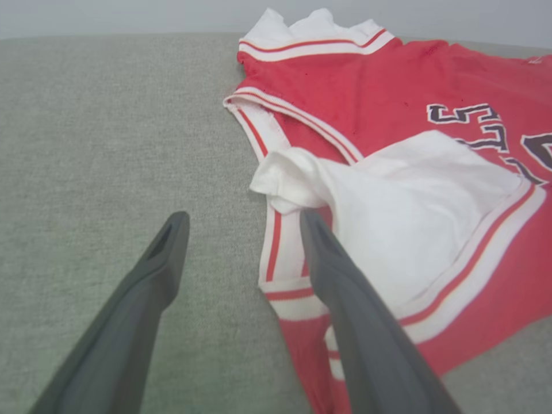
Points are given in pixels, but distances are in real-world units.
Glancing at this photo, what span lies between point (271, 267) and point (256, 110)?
12.0cm

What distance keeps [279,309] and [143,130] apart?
14.4cm

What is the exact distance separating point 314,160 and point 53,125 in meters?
0.179

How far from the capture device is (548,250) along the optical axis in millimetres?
164

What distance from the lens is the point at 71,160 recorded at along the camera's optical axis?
162 millimetres

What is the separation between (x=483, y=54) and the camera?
29.8 centimetres

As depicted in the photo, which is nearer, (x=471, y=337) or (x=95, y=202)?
(x=471, y=337)

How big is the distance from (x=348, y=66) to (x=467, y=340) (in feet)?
0.737

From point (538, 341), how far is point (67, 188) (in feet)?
0.859

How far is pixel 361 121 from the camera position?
0.695 ft

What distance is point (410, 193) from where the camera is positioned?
0.152 metres

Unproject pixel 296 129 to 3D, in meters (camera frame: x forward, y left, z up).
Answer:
(0.196, -0.015, 0.055)

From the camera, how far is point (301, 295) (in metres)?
0.131

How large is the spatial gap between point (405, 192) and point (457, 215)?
0.098 feet

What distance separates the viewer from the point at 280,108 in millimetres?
199

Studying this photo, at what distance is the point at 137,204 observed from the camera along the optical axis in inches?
5.91

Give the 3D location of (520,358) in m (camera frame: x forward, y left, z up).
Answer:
(0.138, -0.117, -0.073)

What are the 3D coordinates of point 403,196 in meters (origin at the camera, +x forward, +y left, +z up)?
(0.149, -0.066, 0.006)

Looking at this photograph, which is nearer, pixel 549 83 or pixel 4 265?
pixel 4 265

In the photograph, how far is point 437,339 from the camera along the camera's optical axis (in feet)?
0.396

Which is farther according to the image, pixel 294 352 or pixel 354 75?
pixel 354 75

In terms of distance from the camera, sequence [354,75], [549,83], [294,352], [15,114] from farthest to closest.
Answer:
1. [549,83]
2. [354,75]
3. [15,114]
4. [294,352]

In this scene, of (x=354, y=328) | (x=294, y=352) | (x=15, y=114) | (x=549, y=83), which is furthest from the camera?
(x=549, y=83)
